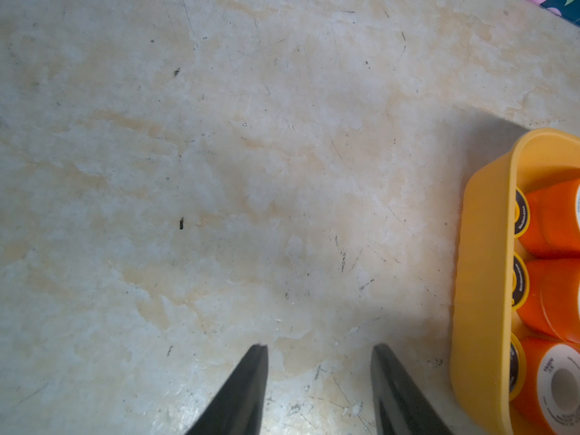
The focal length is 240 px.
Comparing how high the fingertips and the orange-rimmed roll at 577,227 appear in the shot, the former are lower.
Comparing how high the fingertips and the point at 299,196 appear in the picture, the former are lower.
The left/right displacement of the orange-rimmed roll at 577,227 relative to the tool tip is 21 centimetres to the right.
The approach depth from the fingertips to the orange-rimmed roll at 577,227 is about 12 centimetres.
